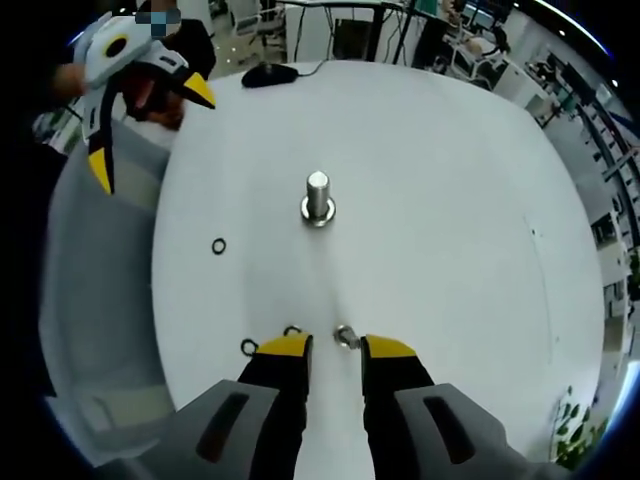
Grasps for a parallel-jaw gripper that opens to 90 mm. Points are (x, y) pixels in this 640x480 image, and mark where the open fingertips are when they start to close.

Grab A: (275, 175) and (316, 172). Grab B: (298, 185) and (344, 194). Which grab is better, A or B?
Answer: B

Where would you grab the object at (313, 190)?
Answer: [[295, 198], [340, 200]]

